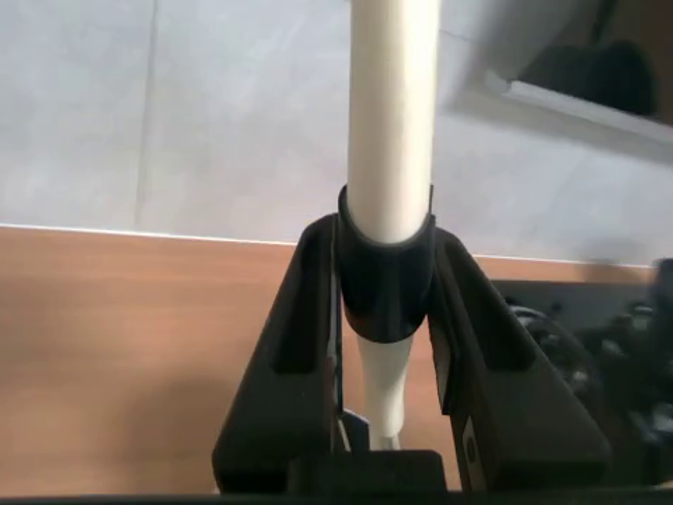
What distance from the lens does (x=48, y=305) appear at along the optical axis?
21.56 inches

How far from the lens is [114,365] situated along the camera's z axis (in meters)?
0.523

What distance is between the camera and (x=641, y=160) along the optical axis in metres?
0.796

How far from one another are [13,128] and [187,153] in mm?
202

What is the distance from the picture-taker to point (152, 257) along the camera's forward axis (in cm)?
66.1

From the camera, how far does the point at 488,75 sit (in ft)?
1.906

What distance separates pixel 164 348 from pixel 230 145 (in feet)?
0.952

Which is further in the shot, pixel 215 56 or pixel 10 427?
pixel 215 56

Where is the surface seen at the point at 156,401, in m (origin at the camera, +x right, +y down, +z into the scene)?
(-0.202, 0.168, 0.509)

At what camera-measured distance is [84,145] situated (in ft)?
1.950

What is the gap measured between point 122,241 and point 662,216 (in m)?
1.053

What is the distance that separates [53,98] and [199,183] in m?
0.207

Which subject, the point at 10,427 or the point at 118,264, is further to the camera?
the point at 118,264

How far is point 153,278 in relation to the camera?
0.634m

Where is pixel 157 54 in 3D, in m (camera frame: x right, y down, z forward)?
(-0.210, -0.233, 0.537)

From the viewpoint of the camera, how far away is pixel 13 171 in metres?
0.594

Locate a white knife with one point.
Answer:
(390,97)

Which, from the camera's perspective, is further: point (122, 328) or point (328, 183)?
point (328, 183)
